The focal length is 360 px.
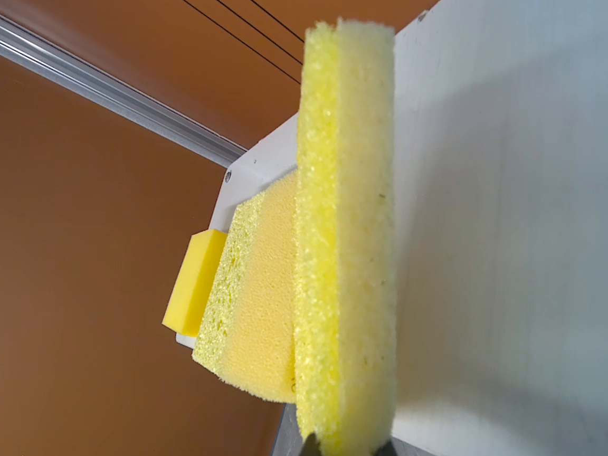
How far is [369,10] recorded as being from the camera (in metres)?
0.352

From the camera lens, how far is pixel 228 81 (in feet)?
1.858

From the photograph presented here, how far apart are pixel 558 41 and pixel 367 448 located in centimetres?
13.6

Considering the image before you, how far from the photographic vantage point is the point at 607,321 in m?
0.078

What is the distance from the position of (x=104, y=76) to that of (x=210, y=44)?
0.297m

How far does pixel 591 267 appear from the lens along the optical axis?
0.085 meters

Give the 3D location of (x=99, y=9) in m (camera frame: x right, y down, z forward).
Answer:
(-0.260, -0.265, 0.514)

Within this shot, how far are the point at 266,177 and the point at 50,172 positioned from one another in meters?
0.528

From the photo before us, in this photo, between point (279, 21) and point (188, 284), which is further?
point (279, 21)

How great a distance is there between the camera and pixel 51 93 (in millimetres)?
678

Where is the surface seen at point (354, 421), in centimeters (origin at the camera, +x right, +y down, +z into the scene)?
(1.1, 3.9, 7.3)

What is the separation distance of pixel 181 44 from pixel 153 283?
423 mm

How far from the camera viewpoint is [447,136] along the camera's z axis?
5.81 inches

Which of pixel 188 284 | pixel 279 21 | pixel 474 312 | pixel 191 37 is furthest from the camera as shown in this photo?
pixel 191 37

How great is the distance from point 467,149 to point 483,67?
3.6 centimetres

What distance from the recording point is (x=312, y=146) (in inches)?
3.27

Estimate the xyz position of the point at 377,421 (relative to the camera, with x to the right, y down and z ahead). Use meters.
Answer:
(0.016, 0.039, 0.074)

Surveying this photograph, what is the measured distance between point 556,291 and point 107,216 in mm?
753

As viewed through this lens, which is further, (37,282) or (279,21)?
(37,282)

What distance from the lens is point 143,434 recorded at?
2.384ft

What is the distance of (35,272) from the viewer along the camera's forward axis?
0.660 m

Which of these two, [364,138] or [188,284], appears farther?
[188,284]

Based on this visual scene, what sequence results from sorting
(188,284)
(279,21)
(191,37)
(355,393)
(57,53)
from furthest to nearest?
(57,53) → (191,37) → (279,21) → (188,284) → (355,393)
